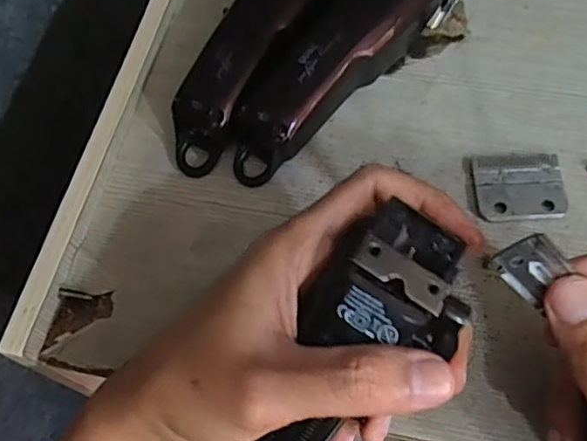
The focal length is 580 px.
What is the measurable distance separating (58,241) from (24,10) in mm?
312

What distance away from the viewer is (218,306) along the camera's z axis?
0.730ft

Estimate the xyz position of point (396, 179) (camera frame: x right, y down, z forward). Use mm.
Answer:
(40, -16, 228)

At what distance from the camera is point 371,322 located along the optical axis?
204 millimetres

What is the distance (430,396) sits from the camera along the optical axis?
0.19 m

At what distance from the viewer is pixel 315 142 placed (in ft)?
1.11

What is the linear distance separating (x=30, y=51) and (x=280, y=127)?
0.35m

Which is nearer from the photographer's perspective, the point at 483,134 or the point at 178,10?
the point at 483,134

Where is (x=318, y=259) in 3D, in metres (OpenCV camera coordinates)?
(0.010, 0.015, 0.224)

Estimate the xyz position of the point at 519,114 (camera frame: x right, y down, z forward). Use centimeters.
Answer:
(12.9, -6.0, 33.2)

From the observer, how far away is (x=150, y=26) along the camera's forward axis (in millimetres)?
375

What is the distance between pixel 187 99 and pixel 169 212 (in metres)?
0.06

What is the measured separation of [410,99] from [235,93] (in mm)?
103

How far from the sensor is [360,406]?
190 millimetres

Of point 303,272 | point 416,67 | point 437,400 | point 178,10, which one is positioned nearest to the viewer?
point 437,400

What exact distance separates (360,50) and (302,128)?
0.05 meters

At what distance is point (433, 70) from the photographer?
0.35 meters

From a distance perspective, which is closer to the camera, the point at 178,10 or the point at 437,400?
the point at 437,400

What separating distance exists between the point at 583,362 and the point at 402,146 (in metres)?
0.17

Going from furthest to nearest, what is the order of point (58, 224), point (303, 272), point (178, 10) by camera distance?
point (178, 10) > point (58, 224) > point (303, 272)

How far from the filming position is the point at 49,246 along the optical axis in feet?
1.01

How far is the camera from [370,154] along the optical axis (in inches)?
13.09

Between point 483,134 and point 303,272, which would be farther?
point 483,134
